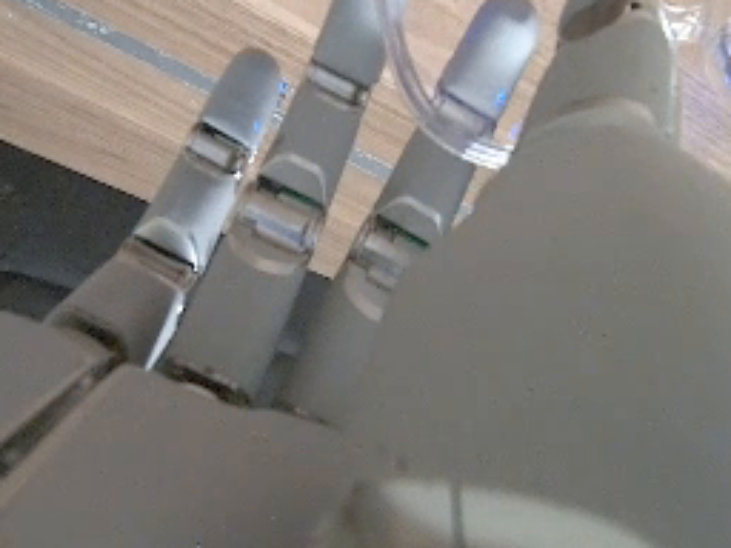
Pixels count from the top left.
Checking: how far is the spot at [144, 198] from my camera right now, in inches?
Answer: Approximately 20.8 in.
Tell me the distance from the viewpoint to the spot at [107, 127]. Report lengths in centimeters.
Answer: Approximately 38.7 cm.
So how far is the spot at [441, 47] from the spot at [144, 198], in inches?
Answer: Approximately 15.1 in.
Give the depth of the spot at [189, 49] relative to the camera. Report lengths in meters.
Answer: Approximately 0.267 m.
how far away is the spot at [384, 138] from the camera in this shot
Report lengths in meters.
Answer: Approximately 0.294 m.
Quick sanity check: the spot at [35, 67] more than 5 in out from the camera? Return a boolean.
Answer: True
